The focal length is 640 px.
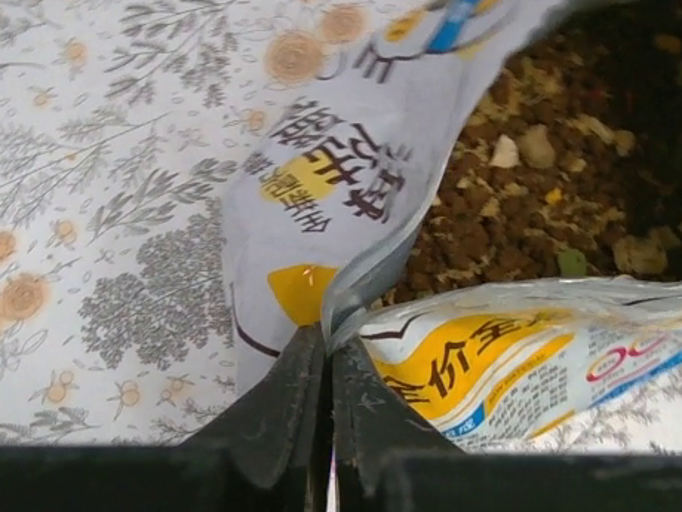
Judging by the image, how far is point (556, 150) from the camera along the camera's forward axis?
10.40 inches

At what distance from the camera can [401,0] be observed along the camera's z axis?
443 millimetres

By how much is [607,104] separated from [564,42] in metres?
0.032

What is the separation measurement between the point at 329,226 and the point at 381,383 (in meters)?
0.058

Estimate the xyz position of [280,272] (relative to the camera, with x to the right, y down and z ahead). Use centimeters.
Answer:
(-1.4, 0.4, 15.1)

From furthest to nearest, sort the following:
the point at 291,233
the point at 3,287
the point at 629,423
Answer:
the point at 3,287
the point at 629,423
the point at 291,233

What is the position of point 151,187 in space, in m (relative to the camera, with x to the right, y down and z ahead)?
(-0.126, -0.045, 0.423)

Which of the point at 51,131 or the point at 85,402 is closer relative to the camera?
the point at 85,402

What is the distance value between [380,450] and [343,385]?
0.089 feet

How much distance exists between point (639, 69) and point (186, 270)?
0.918ft

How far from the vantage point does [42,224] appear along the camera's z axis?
1.385 ft

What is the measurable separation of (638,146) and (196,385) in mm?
277

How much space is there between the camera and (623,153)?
266 millimetres

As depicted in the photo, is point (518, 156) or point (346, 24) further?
point (346, 24)

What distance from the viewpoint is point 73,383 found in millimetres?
397

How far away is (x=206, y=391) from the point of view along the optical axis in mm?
390

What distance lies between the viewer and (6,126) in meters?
0.441

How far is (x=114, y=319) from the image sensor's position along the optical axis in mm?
404

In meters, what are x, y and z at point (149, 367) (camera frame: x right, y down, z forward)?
(-0.120, 0.069, 0.396)

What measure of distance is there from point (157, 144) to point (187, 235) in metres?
0.068

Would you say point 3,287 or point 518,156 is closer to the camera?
point 518,156

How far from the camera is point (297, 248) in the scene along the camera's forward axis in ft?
0.502

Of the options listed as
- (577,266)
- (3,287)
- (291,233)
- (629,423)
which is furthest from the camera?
(3,287)
